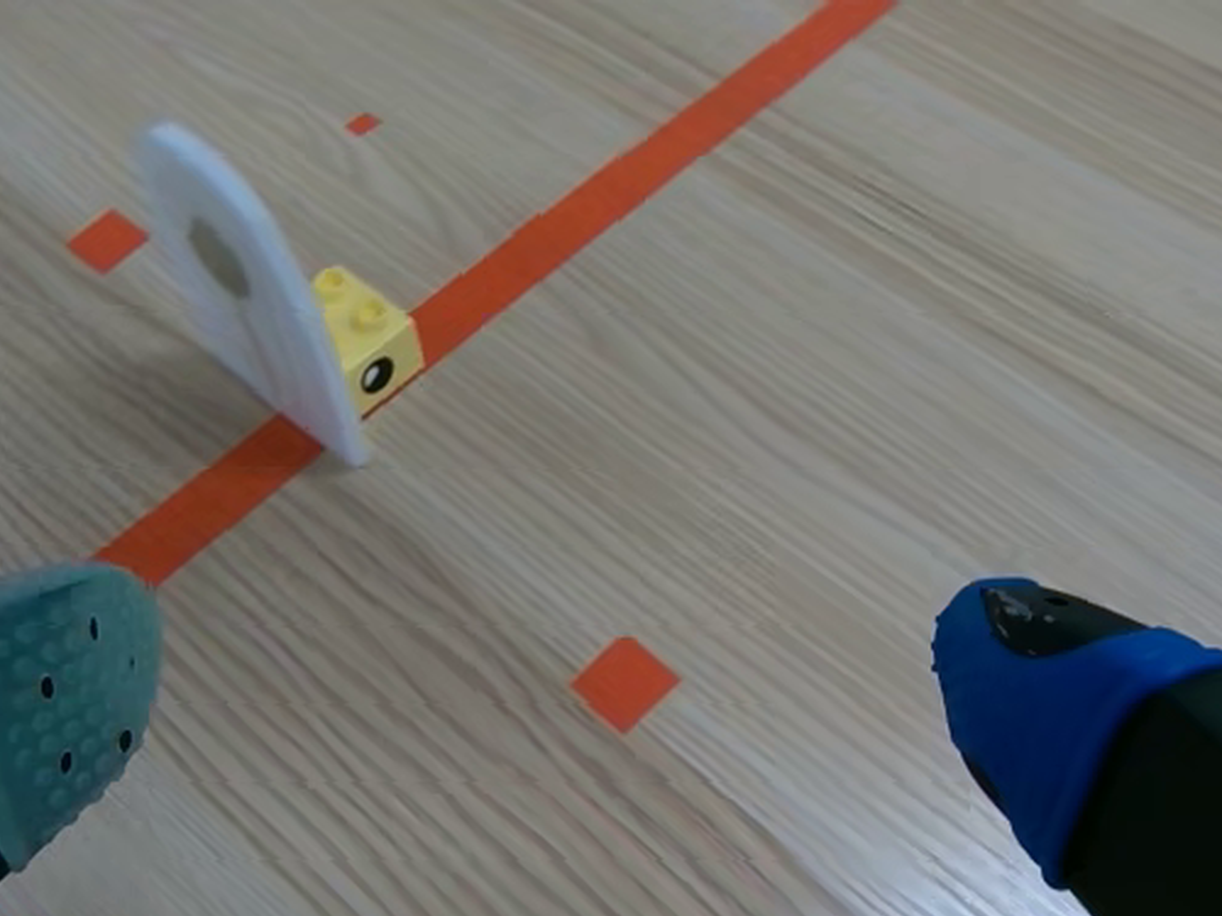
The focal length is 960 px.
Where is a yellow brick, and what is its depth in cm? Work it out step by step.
Pixel: (365, 335)
Opposite edges: (351, 272), (393, 392)
Span in pixels = √((393 - 351)² + (392 - 272)²) = 127 px
Physical span ≈ 3.4 cm
Depth = focal length · physical span / span in pixels = 960 · 3.4 / 127 = 25.7 cm
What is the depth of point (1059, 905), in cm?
21.3
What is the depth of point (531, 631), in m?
0.240
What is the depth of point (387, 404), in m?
0.269
